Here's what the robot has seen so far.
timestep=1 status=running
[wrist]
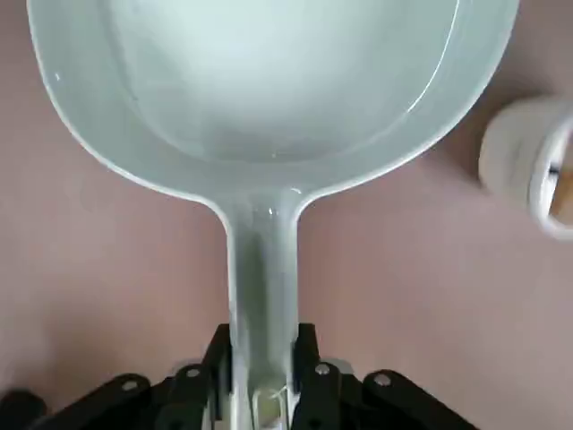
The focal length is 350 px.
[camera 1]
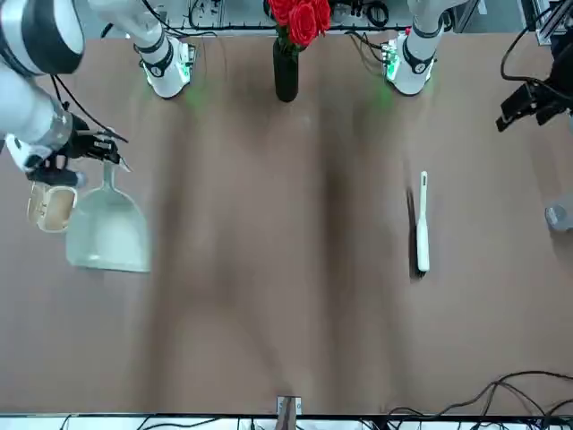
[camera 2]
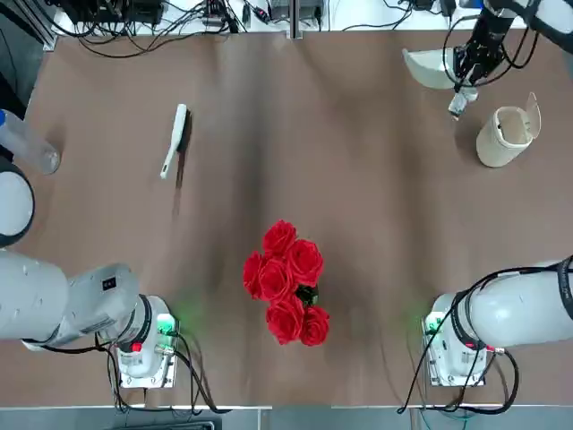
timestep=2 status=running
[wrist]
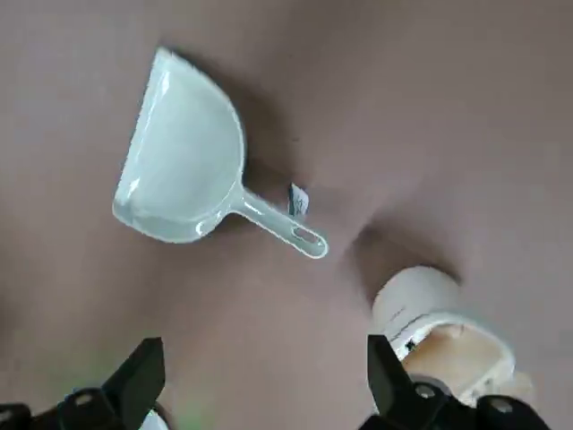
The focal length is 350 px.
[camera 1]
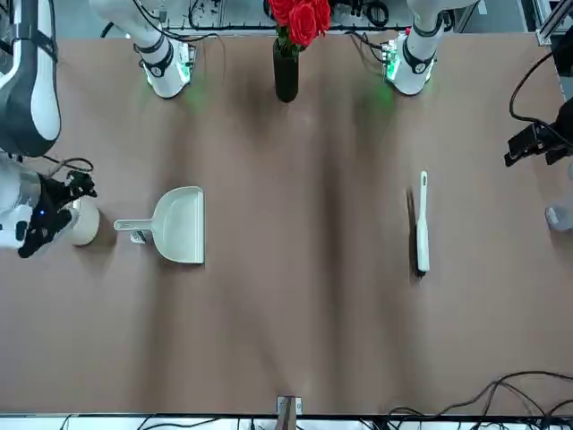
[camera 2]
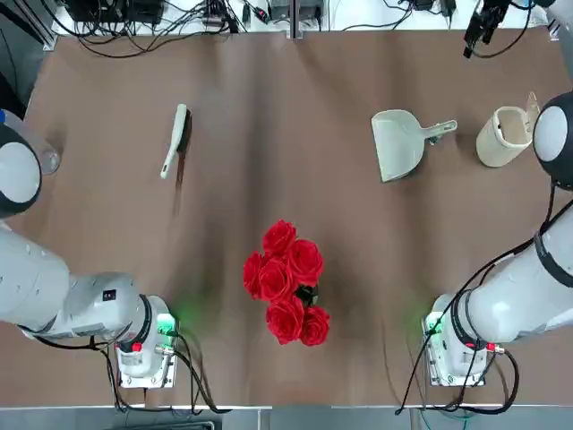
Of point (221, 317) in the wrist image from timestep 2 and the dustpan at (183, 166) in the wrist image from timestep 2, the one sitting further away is point (221, 317) in the wrist image from timestep 2.
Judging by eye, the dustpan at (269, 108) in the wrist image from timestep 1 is 0.206 m from the camera.
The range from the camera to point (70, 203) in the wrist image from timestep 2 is 0.513 m.
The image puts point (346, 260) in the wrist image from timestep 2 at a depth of 0.496 m.
